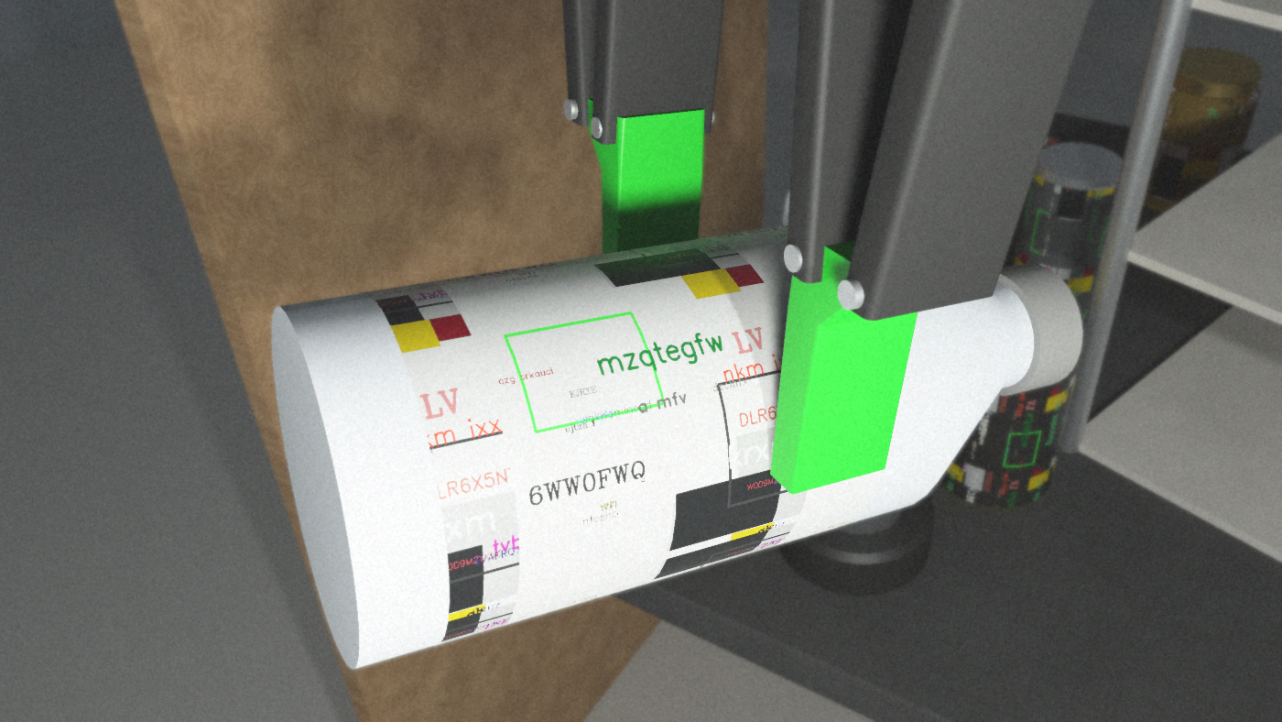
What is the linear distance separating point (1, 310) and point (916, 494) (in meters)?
2.42

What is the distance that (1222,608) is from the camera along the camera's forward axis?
0.63 meters

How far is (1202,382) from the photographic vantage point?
77.9cm

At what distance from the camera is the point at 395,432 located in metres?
0.18

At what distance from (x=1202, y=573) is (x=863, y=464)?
1.780 feet

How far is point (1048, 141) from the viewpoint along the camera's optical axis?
41.94 inches

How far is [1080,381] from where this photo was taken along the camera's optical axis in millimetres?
704

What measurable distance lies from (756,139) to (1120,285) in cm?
72.9

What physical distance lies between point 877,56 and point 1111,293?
0.55 meters

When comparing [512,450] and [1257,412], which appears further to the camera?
[1257,412]

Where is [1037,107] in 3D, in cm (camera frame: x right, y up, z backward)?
(5.5, 3.5, -15.6)

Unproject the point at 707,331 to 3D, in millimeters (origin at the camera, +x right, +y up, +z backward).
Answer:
(12, 5, -203)

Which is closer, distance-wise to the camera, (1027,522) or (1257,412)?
(1027,522)

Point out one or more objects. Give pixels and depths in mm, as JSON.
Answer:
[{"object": "can", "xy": [1069, 214], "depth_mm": 791}]

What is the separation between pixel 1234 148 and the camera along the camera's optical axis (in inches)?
36.17

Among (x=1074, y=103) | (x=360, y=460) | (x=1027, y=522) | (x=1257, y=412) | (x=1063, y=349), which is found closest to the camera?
(x=360, y=460)

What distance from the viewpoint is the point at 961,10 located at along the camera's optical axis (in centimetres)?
14.0

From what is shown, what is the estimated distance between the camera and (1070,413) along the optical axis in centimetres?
72.1
